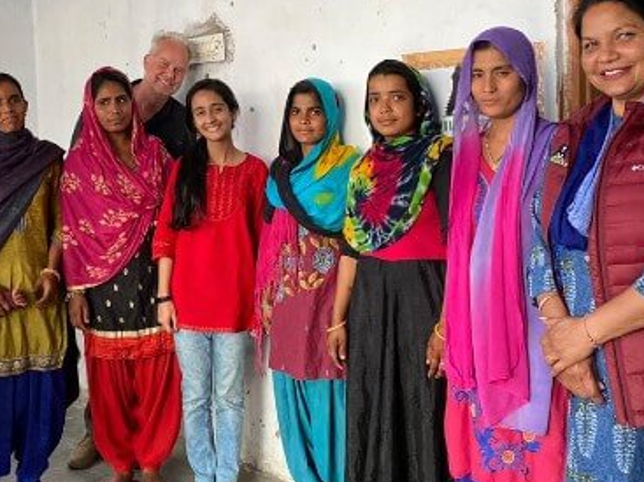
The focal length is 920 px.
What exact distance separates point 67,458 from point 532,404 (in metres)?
2.31

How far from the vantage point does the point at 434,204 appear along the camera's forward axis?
2.48 m

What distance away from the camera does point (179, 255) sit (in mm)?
3135

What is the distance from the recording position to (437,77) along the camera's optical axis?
2764 mm

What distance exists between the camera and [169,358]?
3.35 metres

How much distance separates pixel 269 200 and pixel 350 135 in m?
0.36

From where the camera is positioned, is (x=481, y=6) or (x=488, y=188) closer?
(x=488, y=188)

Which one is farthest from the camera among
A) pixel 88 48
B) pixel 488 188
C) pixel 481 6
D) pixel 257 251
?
pixel 88 48

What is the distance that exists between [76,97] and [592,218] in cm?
322

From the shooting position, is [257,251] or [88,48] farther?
[88,48]

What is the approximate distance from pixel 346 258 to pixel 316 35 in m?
0.92

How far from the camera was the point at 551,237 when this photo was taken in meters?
1.95

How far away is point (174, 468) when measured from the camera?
3.71 meters

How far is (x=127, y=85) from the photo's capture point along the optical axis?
124 inches

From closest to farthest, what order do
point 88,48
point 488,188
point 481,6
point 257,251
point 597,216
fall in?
point 597,216 < point 488,188 < point 481,6 < point 257,251 < point 88,48

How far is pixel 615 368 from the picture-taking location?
71.0 inches

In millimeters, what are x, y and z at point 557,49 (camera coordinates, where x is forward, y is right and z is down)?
(2446, 618, -506)

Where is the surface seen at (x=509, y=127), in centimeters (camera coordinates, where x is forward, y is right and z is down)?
(223, 45, -28)

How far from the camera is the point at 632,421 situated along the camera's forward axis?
5.84ft

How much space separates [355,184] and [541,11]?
681mm

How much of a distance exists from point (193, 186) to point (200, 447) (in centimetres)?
91

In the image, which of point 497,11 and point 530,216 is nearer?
point 530,216

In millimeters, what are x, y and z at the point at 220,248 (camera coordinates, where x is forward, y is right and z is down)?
(3081, -341, 22)
